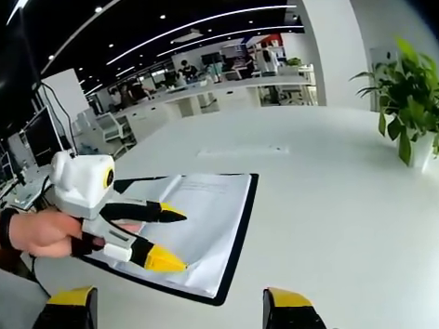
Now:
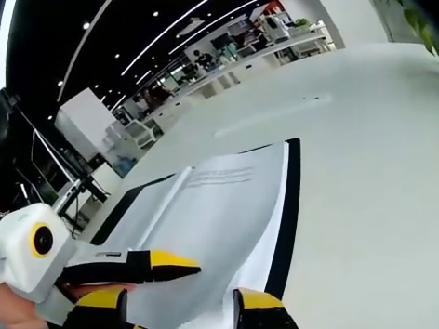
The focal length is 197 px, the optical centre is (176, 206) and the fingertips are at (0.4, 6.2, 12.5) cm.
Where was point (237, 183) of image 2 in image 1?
[217, 193]
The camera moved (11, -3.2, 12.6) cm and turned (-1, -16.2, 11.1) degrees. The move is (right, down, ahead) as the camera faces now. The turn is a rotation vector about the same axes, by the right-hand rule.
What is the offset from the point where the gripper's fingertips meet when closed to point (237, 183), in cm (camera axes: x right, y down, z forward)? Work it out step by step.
In image 1: (217, 193)
Lens distortion: small
Corrected for the turn = (217, 193) rotated by (1, 16.2, -11.1) degrees = (276, 174)
Shift in x = 276 − 237 = 39 px
Pixels from centre = 276 − 176 = 100 px
Depth = (focal length × move right − pixels from centre × move ahead) ÷ shift = (197 × 11 − 100 × 12.6) ÷ 39 = (2167 − 1260) ÷ 39 = 907 ÷ 39 = 23.3 cm
Right of the camera ≈ 7.6 cm
Down from the camera ≈ -2.8 cm
From the fingertips = (right, down, depth) − fingertips = (7.6, -2.8, 23.3) − (0.4, 6.2, 12.5) = (7.2, -9.0, 10.8) cm
Between the fingers? no
